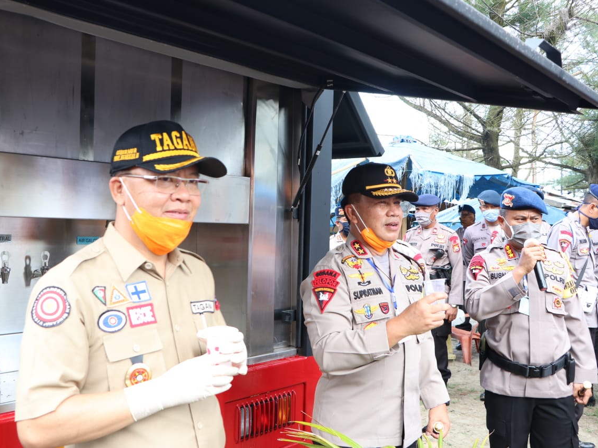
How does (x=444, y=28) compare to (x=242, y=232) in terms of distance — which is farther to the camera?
(x=242, y=232)

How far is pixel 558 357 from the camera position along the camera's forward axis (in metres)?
3.22

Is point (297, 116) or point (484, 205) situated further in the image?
point (484, 205)

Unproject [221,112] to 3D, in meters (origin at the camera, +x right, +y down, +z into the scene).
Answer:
(-0.47, -0.68, 3.23)

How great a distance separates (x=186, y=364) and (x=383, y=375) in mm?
1163

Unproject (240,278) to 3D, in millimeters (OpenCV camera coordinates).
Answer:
(-361, 338, 3277)

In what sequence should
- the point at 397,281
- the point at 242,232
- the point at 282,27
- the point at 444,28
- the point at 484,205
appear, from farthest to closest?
the point at 484,205 → the point at 242,232 → the point at 397,281 → the point at 282,27 → the point at 444,28

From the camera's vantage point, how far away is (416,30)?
212 cm

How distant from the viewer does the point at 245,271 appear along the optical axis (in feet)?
10.6

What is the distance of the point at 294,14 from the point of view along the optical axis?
2096 mm

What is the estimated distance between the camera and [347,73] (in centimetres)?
276

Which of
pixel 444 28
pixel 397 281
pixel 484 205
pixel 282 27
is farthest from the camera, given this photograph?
pixel 484 205

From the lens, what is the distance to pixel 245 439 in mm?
2930

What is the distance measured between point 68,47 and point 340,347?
2.02 meters

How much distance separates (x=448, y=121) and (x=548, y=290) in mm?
10640

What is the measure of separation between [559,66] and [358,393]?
5.58 feet

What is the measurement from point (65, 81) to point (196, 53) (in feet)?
2.42

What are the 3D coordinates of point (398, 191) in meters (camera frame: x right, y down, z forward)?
(0.51, -0.16, 2.73)

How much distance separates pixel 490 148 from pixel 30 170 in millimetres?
12542

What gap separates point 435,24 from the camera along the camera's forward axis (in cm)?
184

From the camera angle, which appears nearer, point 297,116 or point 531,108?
point 531,108

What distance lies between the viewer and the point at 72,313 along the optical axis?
5.19 ft

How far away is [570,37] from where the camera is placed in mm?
9731
